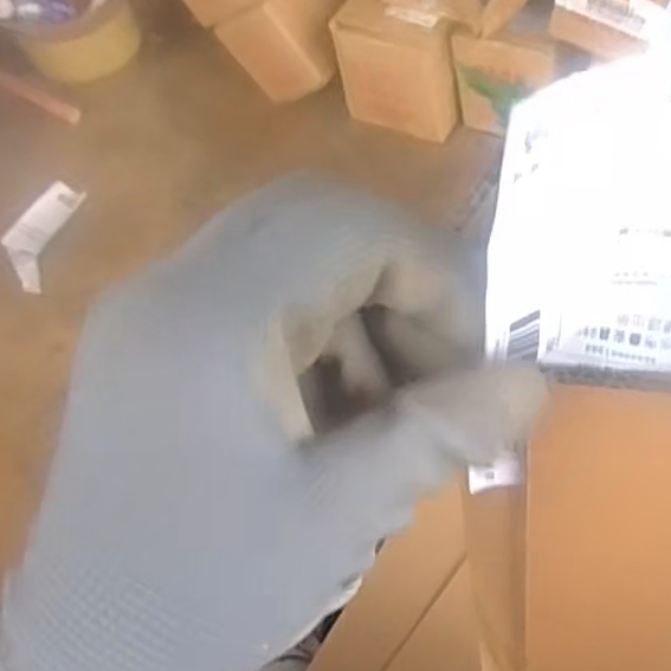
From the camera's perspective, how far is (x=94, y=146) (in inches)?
64.63

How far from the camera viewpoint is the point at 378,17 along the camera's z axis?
54.13 inches

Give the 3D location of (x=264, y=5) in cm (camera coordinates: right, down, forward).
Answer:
(-8.9, -48.4, 147.8)

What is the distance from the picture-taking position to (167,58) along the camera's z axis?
161.8 cm

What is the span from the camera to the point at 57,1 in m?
1.557

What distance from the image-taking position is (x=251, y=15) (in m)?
1.494

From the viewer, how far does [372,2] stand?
137.2 centimetres

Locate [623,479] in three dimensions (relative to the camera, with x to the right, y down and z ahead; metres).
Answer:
(0.080, 0.040, 0.230)

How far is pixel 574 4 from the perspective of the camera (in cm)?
121.3

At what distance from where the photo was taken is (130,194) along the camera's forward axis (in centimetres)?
167.4

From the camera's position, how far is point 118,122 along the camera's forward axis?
1.639 metres
